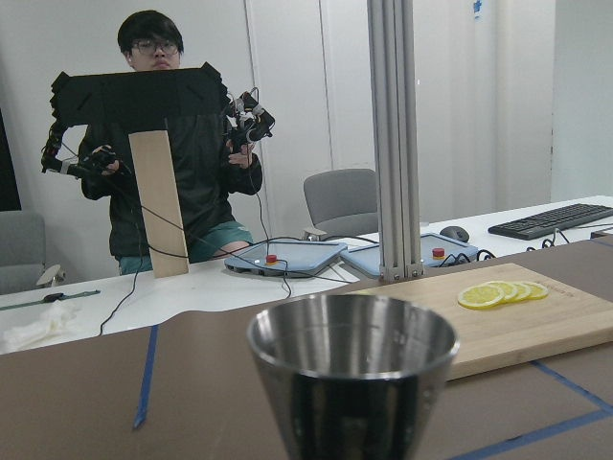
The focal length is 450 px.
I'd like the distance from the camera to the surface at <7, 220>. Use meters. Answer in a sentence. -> From the viewpoint of this photo, the surface at <7, 220> is 2.030 meters away.
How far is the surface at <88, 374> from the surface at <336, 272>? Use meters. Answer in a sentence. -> The surface at <336, 272> lies at a distance from the surface at <88, 374> of about 0.692 meters.
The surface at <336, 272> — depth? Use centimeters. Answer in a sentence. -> The depth of the surface at <336, 272> is 113.8 centimeters.
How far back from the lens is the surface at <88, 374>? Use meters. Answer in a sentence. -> The surface at <88, 374> appears at a camera distance of 0.540 meters.
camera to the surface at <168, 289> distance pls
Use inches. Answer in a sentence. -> The range from the camera to the surface at <168, 289> is 45.0 inches.
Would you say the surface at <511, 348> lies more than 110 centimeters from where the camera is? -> No
